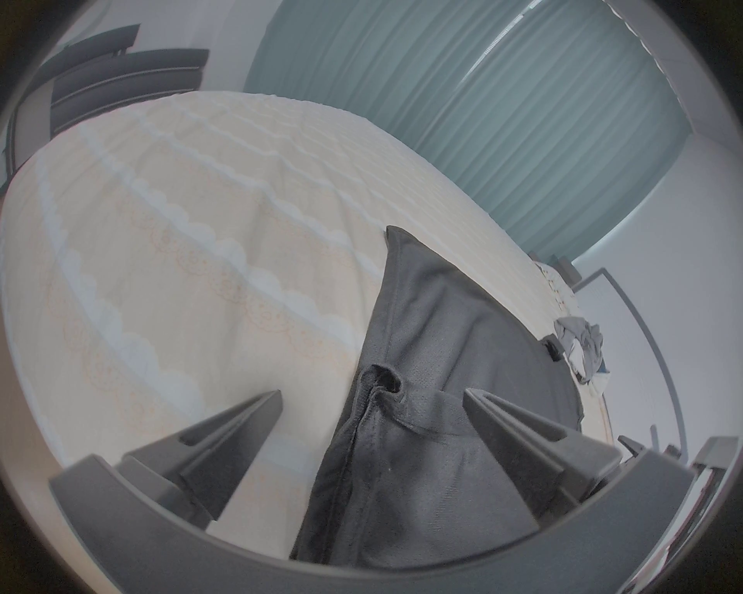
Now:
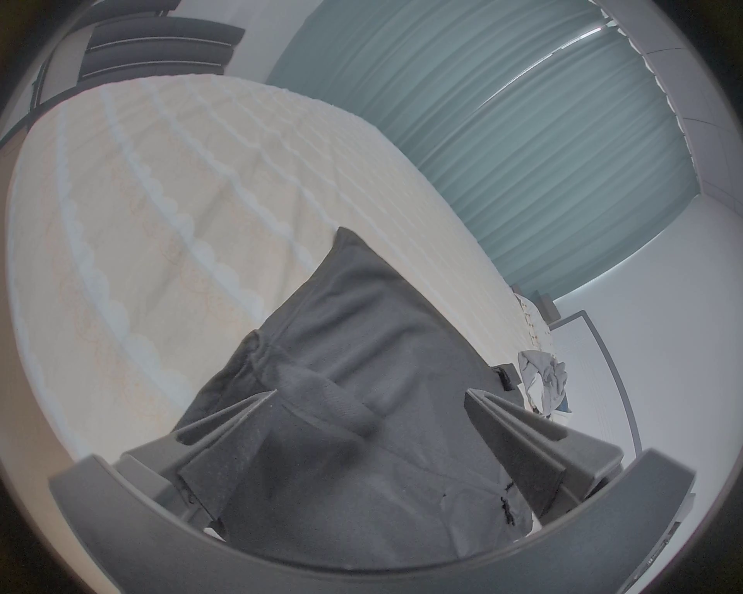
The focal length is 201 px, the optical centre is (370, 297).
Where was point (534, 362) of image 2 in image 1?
[570, 329]
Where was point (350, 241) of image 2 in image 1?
[404, 240]
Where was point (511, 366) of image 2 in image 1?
[553, 336]
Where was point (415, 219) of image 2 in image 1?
[438, 205]
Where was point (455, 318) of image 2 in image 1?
[501, 299]
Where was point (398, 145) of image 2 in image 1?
[390, 132]
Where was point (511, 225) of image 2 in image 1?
[518, 192]
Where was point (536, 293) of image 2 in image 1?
[553, 257]
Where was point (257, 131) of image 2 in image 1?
[267, 138]
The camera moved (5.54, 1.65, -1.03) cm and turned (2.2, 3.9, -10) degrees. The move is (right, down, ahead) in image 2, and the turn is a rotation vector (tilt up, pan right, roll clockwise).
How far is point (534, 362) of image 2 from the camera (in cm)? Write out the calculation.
Same point in image 1: (570, 329)
Lens distortion: too large to triangulate
Depth ≈ 54.5 cm
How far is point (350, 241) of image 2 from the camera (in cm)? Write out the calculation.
Same point in image 1: (404, 240)
Lens distortion: small
Without the rotation = (404, 240) rotated by (-2.2, -3.9, 10) degrees = (398, 254)
Disparity in x = 398 - 350 = 48 px
Pixels from centre = 398 - 370 = 28 px
Depth = (focal length * move right - pixels from centre * move ahead) / disparity = (201 * 5.54 - 28 * (-1.03)) / 48 = (1113.54 - (-28.84)) / 48 = 1142.38 / 48 = 23.8 cm
